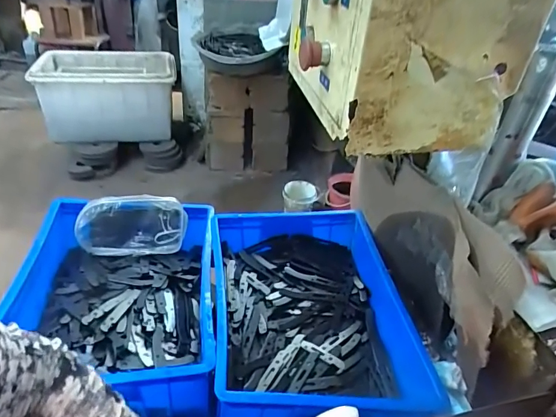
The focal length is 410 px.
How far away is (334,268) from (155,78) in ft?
5.22

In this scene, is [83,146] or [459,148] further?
[83,146]

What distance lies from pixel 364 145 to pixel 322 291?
366 mm

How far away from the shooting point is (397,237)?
28.65 inches

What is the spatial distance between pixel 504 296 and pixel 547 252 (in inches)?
3.87

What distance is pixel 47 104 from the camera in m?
2.00

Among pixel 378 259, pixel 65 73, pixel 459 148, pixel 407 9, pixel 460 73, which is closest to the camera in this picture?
pixel 407 9

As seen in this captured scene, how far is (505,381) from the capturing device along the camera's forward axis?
0.51 meters

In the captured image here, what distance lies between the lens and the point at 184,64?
2698mm

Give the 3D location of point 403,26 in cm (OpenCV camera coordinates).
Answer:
(12.4, -17.9, 40.9)

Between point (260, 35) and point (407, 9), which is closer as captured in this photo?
point (407, 9)

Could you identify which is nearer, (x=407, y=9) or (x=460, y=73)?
(x=407, y=9)

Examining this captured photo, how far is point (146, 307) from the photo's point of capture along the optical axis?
0.69 metres

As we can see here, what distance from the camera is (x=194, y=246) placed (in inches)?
35.30

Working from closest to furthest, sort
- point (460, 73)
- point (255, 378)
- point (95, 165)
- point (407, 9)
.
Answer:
point (407, 9)
point (460, 73)
point (255, 378)
point (95, 165)

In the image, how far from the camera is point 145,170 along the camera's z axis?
7.412 feet

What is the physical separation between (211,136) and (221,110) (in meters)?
0.21

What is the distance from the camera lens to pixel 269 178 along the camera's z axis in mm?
2412

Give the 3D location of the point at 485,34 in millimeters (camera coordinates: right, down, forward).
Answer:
(213, -178, 425)

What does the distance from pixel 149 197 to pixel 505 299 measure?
61.0 centimetres

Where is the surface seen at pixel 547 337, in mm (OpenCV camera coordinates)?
(304, 145, 468)

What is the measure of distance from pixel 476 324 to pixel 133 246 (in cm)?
60.2

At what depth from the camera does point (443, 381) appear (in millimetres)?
556
